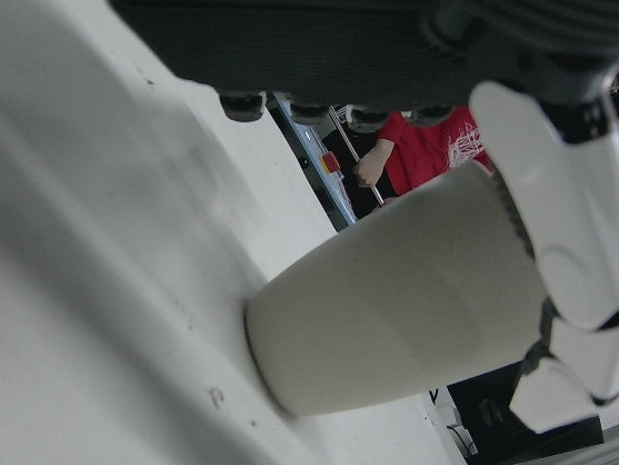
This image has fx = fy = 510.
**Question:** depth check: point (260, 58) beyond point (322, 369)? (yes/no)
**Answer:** no

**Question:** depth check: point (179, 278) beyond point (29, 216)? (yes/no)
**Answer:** yes

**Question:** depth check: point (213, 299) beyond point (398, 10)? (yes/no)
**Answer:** yes

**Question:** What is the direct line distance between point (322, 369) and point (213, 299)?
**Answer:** About 46 millimetres, straight-line.

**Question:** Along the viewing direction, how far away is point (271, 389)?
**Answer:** About 194 millimetres.

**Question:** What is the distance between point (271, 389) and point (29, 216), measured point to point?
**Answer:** It's about 113 millimetres.

